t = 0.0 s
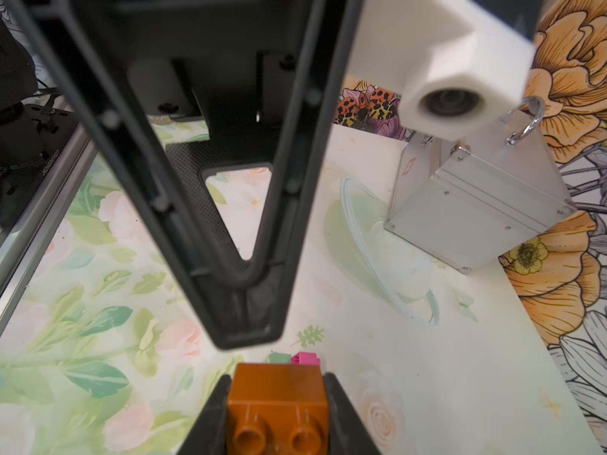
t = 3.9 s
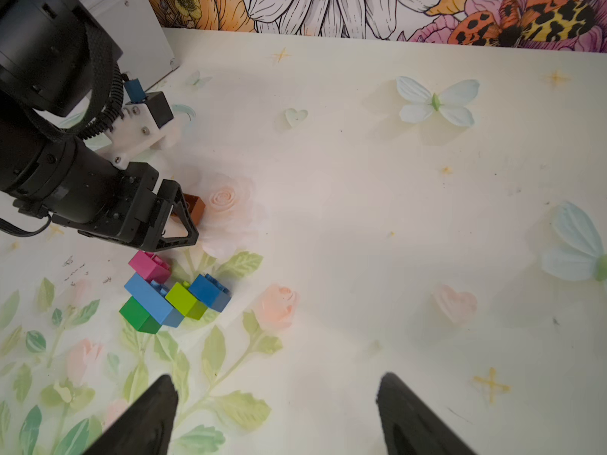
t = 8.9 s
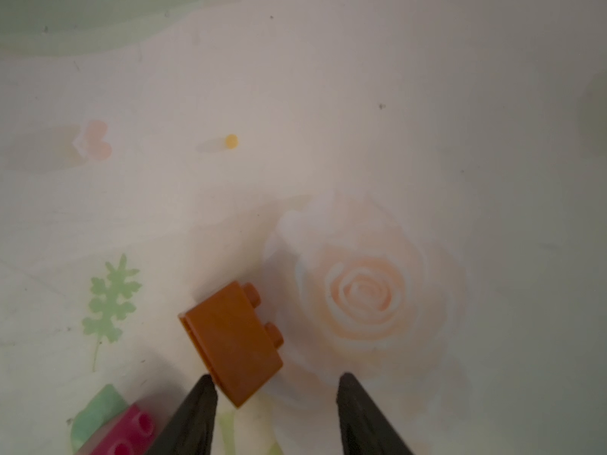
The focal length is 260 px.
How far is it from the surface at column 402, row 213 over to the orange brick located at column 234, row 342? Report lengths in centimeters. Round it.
9

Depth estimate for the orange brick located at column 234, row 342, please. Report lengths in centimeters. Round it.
10

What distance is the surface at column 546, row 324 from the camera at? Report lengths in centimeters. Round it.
13

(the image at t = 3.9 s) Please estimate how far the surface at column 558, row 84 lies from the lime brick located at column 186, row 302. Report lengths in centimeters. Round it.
54

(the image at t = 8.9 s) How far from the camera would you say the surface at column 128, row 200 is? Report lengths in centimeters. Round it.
11

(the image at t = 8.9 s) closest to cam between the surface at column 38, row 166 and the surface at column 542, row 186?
surface at column 38, row 166

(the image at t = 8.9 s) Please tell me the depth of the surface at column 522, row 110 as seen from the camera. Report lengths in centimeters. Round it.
14

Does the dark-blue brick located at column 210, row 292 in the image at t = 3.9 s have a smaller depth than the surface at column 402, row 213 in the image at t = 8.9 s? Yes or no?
No

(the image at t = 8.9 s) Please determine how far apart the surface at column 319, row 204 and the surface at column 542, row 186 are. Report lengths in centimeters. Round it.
11

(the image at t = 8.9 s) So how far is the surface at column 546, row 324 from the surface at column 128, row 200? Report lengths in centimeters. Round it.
20

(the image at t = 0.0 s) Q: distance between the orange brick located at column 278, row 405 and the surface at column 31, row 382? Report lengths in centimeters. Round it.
28

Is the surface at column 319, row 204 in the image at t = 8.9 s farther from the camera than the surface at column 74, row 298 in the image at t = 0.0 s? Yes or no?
No

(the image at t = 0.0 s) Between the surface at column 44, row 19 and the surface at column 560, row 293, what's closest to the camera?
surface at column 44, row 19

